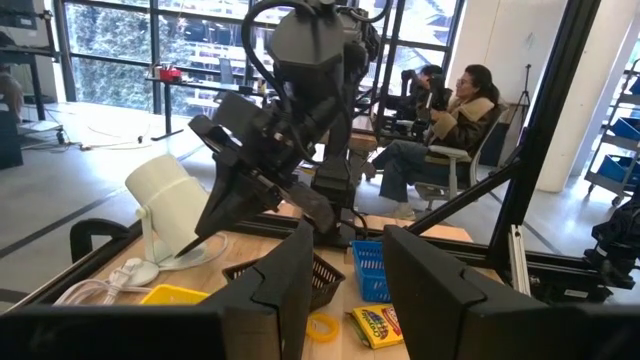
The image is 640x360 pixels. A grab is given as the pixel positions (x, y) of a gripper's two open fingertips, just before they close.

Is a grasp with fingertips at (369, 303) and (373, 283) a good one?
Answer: Yes

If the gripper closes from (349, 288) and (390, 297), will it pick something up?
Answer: No

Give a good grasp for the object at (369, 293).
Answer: [[352, 295], [390, 292]]

